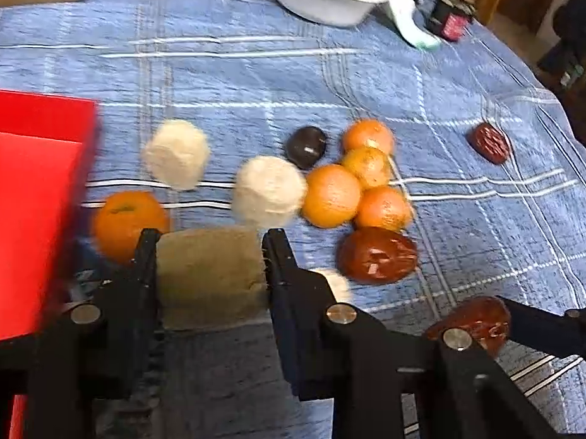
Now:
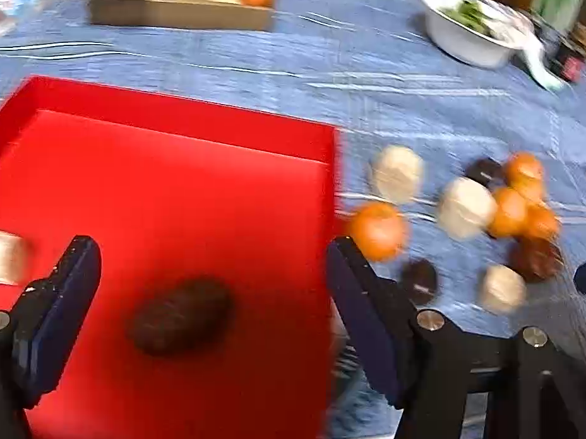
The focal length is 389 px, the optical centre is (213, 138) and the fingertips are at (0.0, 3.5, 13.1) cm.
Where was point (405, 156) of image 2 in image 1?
[180, 132]
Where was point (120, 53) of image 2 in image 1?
out of view
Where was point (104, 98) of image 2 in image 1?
out of view
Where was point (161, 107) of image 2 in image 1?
out of view
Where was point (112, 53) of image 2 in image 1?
out of view
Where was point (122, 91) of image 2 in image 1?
out of view
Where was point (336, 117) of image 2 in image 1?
[123, 89]
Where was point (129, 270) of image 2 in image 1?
out of view
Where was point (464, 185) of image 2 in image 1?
[262, 163]
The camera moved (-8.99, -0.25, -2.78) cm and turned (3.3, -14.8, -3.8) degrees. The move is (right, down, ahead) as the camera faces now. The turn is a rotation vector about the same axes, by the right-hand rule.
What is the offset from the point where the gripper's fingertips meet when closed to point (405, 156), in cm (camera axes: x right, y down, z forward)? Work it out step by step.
In image 1: (180, 132)
Lens distortion: too large to triangulate
Estimated depth ≈ 23.5 cm
Right of the camera ≈ 12.6 cm
Down from the camera ≈ 1.2 cm
From the fingertips = (right, down, depth) - fingertips = (12.6, 1.2, 23.5) - (0.0, 3.5, 13.1) = (12.6, -2.3, 10.4) cm
Would closing now pinch that exact spot? no
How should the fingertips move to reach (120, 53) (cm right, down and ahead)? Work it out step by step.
In image 1: out of view, so can't triangulate
Estimated depth ≈ 34.7 cm
Right of the camera ≈ -8.7 cm
Down from the camera ≈ -7.9 cm
From the fingertips = (right, down, depth) - fingertips = (-8.7, -7.9, 34.7) - (0.0, 3.5, 13.1) = (-8.7, -11.4, 21.6) cm
Would closing now pinch that exact spot? no
